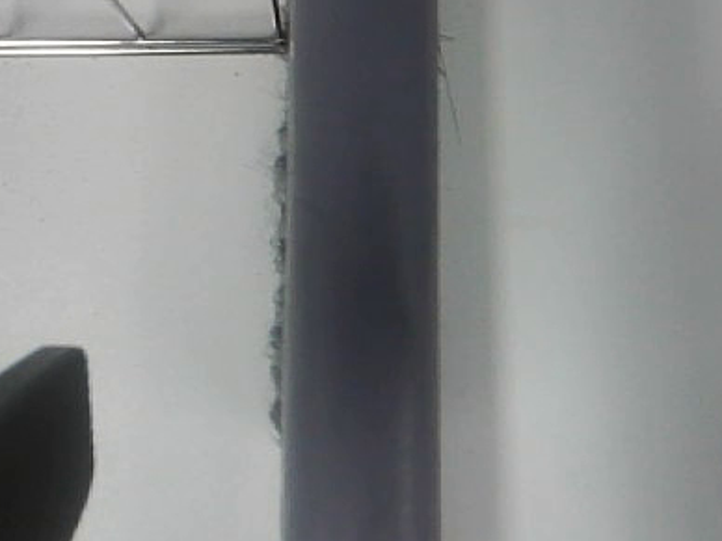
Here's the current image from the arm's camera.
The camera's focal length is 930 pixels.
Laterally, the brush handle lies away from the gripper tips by 0.009 m to the left.
